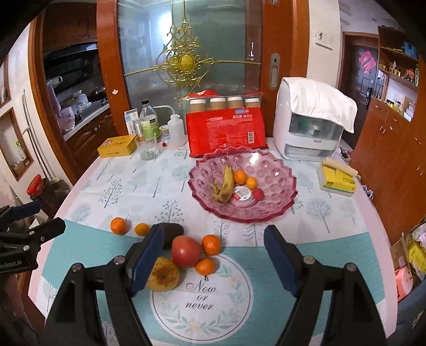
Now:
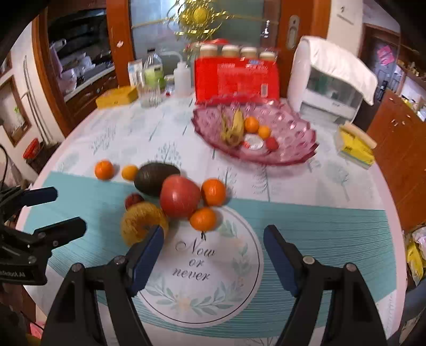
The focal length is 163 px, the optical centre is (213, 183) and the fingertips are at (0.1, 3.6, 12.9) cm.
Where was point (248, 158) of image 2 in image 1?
[238, 212]
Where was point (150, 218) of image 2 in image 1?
[166, 269]
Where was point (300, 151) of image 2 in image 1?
[283, 200]
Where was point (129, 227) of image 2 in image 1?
[151, 277]
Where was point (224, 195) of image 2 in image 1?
[219, 246]
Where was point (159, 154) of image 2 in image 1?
[164, 211]
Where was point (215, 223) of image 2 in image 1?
[214, 267]
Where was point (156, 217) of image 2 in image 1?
[170, 268]
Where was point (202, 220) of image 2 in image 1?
[204, 267]
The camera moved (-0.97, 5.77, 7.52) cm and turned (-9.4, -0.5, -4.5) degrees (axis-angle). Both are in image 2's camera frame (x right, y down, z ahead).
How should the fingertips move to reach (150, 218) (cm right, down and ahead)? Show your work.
In image 1: (166, 269)
Lens distortion: too large to triangulate
Depth ~ 19.8 cm
Right of the camera ~ -8.2 cm
Down from the camera ~ 4.6 cm
From the fingertips = (right, down, depth) - fingertips = (-8.2, 4.6, 19.8) - (0.1, 3.6, 12.9) = (-8.3, 1.0, 6.9) cm
Between the fingers? no
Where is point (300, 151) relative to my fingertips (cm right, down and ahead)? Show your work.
In image 1: (283, 200)
Lens distortion: too large to triangulate
Depth ~ 29.0 cm
Right of the camera ~ 17.6 cm
Down from the camera ~ -6.3 cm
From the fingertips = (right, down, depth) - fingertips = (17.6, -6.3, 29.0) - (0.1, 3.6, 12.9) = (17.5, -9.9, 16.1) cm
Between the fingers? no
